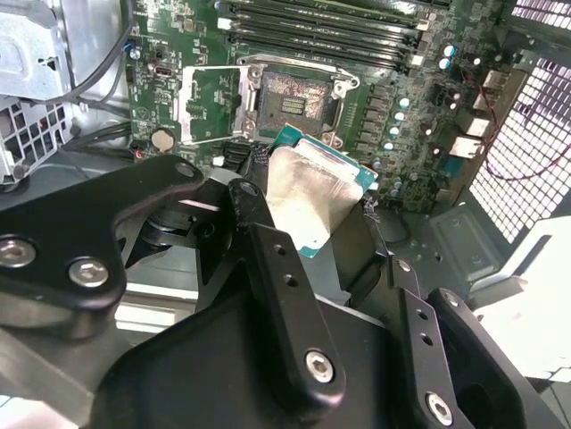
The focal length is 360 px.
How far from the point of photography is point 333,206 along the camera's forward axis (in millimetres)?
149

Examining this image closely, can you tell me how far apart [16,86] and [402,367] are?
0.270 metres

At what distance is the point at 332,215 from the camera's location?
0.499ft

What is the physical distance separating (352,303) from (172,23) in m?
0.259

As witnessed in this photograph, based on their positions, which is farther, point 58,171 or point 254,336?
point 58,171

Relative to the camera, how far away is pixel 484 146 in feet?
0.962

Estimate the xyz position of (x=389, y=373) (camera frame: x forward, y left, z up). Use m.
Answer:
(0.077, -0.023, -0.035)

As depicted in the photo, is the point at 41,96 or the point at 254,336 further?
the point at 41,96

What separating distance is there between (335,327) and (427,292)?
21.8cm

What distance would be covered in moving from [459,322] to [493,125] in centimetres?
24.2

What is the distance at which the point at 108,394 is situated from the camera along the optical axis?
0.052 m

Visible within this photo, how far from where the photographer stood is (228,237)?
0.104 meters

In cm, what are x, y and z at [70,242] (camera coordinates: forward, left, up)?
(6.4, 3.9, -0.5)

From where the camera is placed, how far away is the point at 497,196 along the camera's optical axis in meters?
0.272

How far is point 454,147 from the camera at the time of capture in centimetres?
29.6

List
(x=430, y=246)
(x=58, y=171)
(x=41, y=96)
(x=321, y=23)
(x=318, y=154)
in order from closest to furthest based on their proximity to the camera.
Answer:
(x=318, y=154), (x=41, y=96), (x=321, y=23), (x=430, y=246), (x=58, y=171)

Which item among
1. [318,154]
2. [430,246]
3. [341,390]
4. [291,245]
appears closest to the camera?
[341,390]

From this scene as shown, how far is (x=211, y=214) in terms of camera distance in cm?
10.5

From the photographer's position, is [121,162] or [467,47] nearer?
[467,47]

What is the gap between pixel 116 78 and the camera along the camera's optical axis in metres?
0.309

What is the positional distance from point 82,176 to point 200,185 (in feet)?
0.941

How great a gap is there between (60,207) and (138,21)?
0.261 metres

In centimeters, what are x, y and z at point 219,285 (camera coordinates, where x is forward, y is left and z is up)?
(9.5, 1.7, -2.0)
